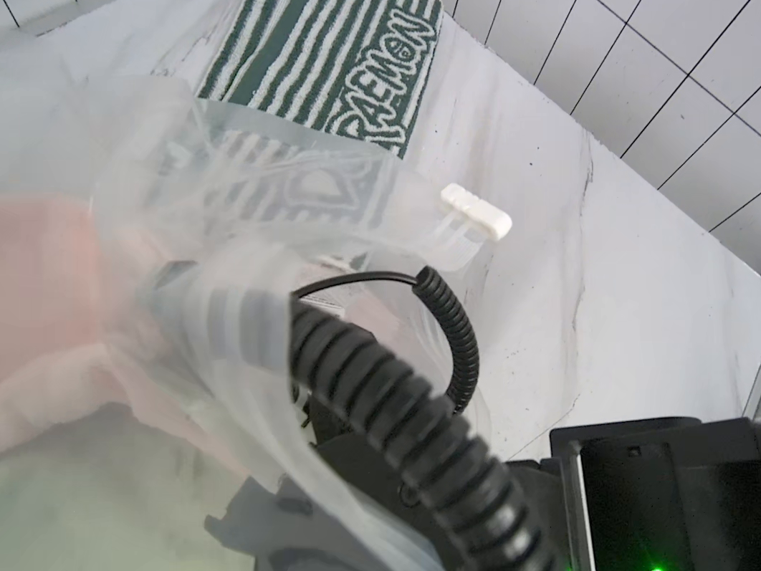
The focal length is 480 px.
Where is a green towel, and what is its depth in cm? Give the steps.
Location: (326, 56)
Opposite edges: (239, 15), (427, 72)
Size in the image = √((427 − 239)² + (72 − 15)²) = 196 px
Actual size ≈ 18.9 cm
Distance from the camera = focal length × actual size / size in the image = 480 × 18.9 / 196 = 46.3 cm
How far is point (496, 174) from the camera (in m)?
0.484
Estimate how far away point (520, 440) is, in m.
0.395
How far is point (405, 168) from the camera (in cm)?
44.1
